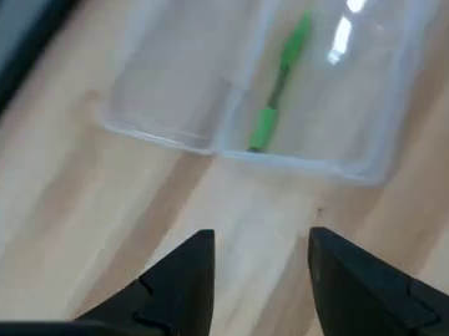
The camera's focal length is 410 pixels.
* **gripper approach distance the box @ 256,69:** 263 mm.
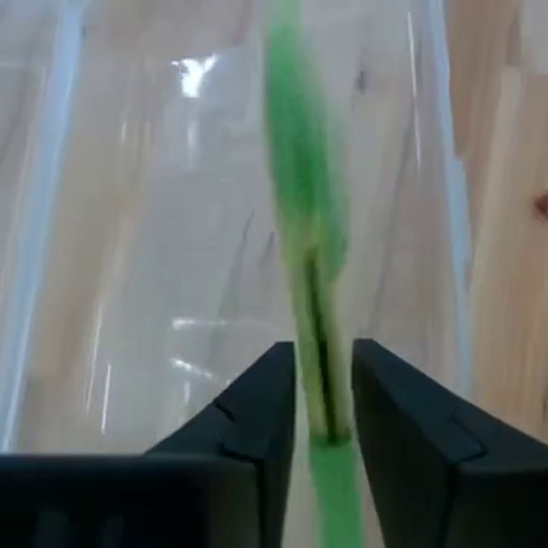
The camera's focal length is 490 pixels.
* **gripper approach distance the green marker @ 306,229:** 85 mm.
